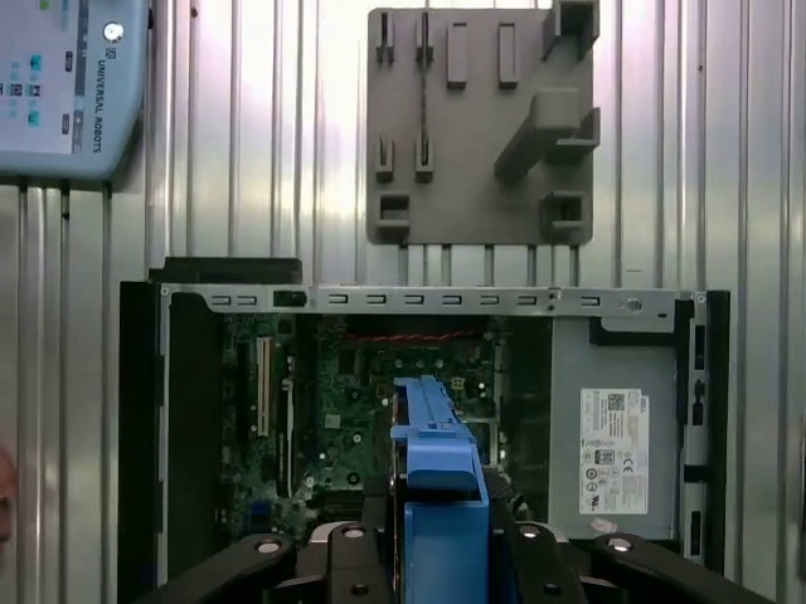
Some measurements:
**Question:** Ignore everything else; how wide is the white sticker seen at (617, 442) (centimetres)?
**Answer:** 4.2 centimetres.

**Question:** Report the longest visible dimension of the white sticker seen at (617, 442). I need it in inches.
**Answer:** 3.0 inches.

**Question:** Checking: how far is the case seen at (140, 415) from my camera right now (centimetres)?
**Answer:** 29.2 centimetres.

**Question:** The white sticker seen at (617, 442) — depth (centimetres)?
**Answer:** 30.7 centimetres.

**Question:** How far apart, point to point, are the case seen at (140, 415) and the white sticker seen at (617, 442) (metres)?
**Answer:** 0.288 metres.

